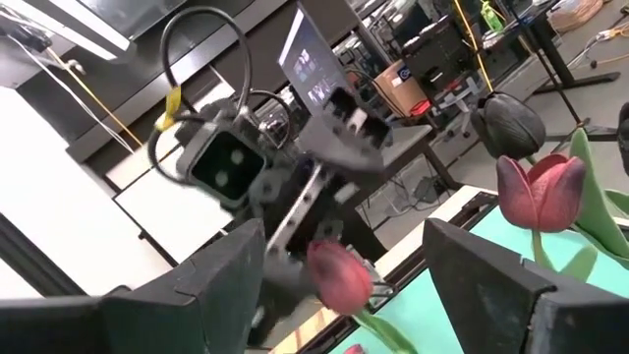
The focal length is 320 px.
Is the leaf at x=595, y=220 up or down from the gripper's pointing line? down
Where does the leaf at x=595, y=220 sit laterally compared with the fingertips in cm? right: 15
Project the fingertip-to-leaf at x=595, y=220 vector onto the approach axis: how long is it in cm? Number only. 7
